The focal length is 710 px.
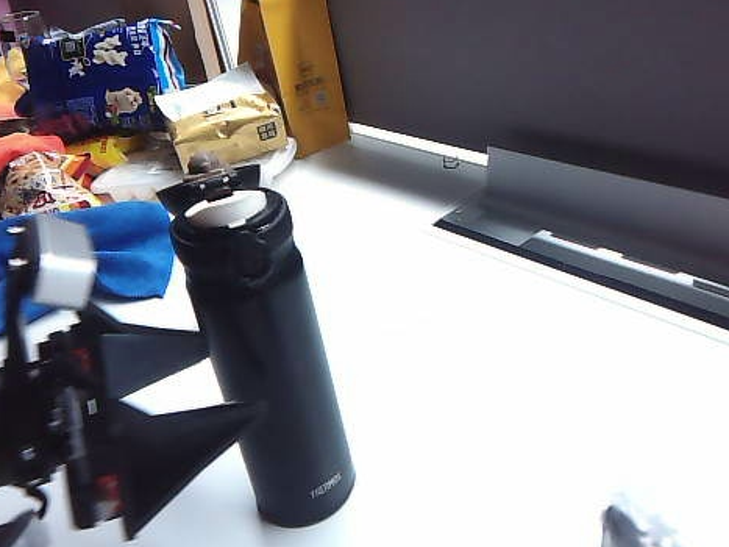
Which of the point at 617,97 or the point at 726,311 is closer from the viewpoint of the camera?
the point at 726,311

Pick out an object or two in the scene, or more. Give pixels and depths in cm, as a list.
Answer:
- metal channel (662, 244): 63.5 cm
- yellow bag (291, 33): 89.0 cm
- pale spout (217, 211): 35.8 cm
- thermos (269, 377): 39.0 cm

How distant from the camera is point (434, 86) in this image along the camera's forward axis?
0.825 meters

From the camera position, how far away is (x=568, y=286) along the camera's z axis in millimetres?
608

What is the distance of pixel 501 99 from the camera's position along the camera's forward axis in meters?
0.755

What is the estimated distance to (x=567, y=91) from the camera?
0.683 metres

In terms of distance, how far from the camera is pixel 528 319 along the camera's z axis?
0.580 metres

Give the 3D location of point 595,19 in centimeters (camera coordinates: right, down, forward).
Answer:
(20.8, -22.8, 62.3)

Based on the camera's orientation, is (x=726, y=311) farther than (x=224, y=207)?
Yes

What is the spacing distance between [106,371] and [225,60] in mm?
742

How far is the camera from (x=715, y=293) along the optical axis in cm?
56.7

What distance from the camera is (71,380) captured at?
13.74 inches

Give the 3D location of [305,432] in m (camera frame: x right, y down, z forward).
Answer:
(-0.034, 0.091, 0.415)

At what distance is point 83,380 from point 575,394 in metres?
0.321

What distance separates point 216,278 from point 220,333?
0.035m

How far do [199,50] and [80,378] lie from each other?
2.464 ft

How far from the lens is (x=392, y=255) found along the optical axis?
70.4 cm

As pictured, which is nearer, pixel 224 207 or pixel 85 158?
pixel 224 207
